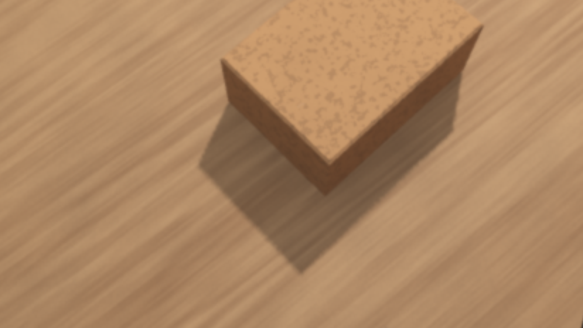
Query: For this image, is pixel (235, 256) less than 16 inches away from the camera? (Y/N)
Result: Y
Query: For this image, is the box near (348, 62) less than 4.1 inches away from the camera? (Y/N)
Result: N
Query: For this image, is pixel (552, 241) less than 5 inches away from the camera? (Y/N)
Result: N
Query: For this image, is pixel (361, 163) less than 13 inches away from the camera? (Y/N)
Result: Y
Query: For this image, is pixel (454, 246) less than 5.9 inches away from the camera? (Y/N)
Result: N
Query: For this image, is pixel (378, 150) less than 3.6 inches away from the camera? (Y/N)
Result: N
